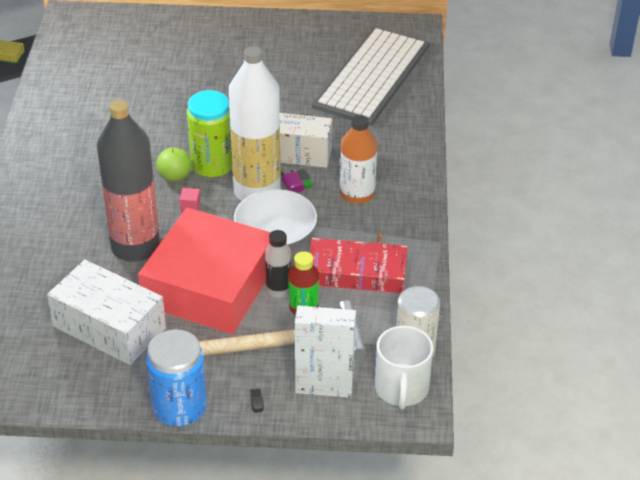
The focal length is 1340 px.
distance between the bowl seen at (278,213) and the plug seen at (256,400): 0.4 meters
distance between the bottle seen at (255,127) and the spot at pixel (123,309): 0.4 meters
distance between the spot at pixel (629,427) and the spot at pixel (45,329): 1.4 meters
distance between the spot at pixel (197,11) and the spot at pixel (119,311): 1.0 meters
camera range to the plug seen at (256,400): 2.1 meters
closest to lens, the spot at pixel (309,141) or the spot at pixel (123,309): the spot at pixel (123,309)
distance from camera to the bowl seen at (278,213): 2.4 meters
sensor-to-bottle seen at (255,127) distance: 2.3 meters
